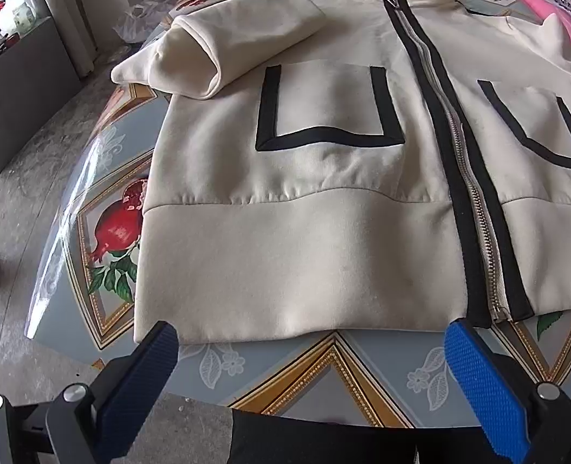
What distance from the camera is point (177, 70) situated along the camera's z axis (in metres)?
0.293

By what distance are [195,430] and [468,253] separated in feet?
2.063

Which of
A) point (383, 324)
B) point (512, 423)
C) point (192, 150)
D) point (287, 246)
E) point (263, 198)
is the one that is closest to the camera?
point (512, 423)

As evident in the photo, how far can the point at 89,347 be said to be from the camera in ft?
0.635

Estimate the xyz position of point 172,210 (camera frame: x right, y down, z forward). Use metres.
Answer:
(-0.076, -0.015, 0.214)

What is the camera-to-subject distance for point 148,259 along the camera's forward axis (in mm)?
196

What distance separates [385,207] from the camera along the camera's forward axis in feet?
0.658

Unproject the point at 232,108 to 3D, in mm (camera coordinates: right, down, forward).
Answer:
(-48, -108, 277)

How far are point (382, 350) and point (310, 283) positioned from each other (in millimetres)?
56

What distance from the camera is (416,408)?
156 millimetres

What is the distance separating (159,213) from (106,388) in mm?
156

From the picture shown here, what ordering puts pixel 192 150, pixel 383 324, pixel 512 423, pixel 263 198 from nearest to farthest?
pixel 512 423 → pixel 383 324 → pixel 263 198 → pixel 192 150

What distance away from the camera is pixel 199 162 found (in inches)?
9.34

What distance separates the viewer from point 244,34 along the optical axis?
0.300 metres

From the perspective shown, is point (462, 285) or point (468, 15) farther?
point (468, 15)

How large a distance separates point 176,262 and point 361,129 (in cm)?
17.0

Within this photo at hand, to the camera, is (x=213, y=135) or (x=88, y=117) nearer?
(x=213, y=135)

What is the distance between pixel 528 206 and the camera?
19.4 centimetres

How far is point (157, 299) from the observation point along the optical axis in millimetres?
185

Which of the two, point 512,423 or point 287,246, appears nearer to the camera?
point 512,423

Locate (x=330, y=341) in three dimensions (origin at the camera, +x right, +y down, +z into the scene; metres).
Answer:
(0.025, 0.061, 0.177)

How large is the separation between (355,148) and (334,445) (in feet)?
0.735

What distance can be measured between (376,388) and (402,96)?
0.247 metres
